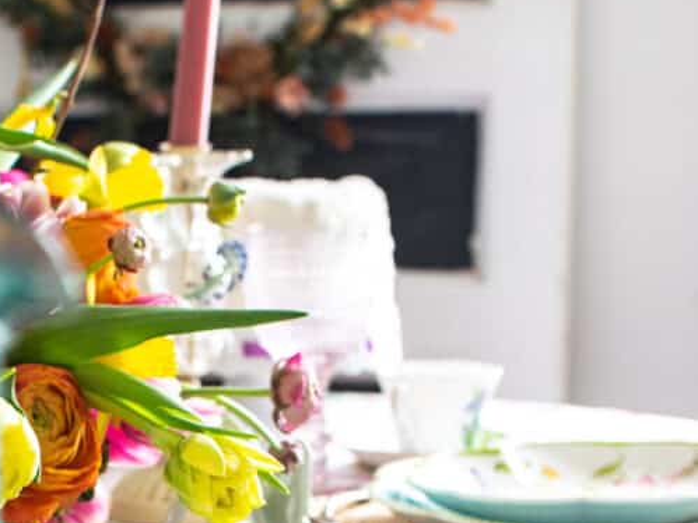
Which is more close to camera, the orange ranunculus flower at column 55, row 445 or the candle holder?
The orange ranunculus flower.

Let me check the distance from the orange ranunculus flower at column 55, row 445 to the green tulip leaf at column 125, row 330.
58 millimeters.

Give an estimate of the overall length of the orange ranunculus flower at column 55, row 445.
59 millimeters.

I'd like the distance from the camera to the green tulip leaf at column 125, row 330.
1042 millimeters.

